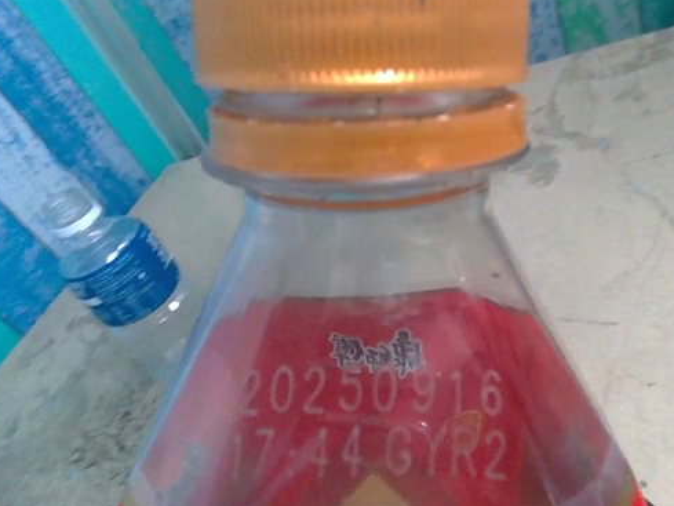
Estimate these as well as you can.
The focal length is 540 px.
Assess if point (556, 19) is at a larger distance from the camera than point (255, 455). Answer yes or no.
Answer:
Yes.
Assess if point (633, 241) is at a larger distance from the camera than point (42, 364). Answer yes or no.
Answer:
No.
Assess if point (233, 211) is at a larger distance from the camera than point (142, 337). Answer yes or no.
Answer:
Yes.
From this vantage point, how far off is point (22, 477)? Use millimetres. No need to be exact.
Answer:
416 mm.
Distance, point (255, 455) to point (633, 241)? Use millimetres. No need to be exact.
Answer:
332 mm.
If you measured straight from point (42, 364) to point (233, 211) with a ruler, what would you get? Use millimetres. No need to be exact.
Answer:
238 mm.
